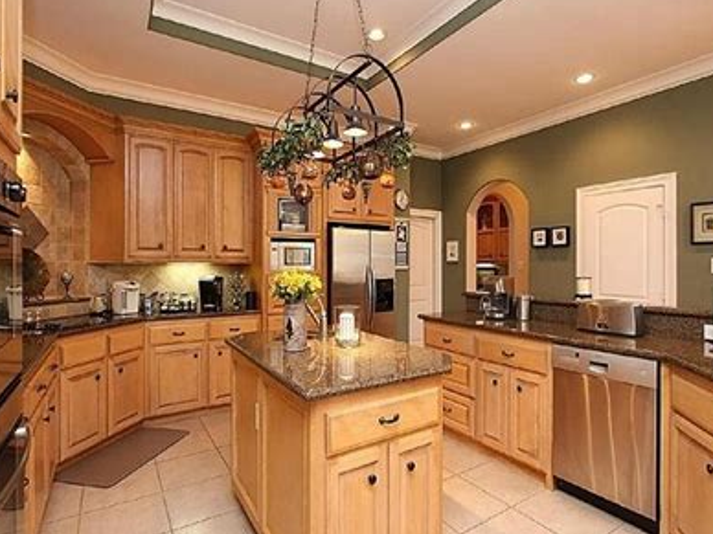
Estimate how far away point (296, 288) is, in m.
2.03
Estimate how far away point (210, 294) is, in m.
4.00
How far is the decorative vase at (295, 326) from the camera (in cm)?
204.8
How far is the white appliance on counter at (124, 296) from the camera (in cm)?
355.5
